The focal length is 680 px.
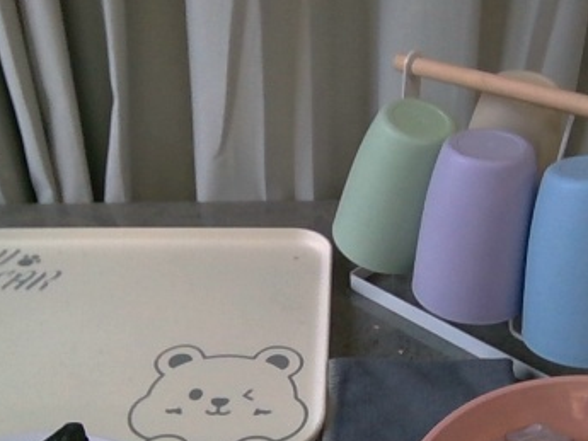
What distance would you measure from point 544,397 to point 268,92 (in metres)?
0.414

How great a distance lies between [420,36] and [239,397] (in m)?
0.348

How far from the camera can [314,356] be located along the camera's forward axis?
47.4 centimetres

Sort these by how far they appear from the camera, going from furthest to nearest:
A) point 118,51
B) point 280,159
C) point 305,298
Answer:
point 280,159, point 118,51, point 305,298

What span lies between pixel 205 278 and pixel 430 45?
0.910 feet

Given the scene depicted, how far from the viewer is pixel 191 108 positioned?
68.1 centimetres

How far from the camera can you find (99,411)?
0.434m

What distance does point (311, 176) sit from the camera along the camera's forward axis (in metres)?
0.689

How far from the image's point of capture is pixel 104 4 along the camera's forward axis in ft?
1.995

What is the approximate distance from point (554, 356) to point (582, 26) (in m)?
0.333

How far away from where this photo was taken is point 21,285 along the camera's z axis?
22.64 inches

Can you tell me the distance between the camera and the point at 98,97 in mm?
670

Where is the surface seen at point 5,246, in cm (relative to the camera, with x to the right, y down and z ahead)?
(-26.6, 2.5, 63.5)

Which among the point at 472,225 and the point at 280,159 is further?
the point at 280,159

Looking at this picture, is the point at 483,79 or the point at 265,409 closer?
the point at 265,409

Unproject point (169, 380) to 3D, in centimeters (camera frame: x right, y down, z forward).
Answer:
(-8.5, 11.0, 45.8)

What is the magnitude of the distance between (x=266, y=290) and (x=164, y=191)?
0.729 feet

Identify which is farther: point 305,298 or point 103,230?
point 103,230

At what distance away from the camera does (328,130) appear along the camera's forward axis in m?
0.674

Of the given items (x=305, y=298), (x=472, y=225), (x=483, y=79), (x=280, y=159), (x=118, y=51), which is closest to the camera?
(x=472, y=225)

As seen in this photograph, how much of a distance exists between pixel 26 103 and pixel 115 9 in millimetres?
128

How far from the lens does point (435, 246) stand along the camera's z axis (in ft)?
1.361

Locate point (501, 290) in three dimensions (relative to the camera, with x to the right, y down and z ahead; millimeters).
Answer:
(126, 42, 405)
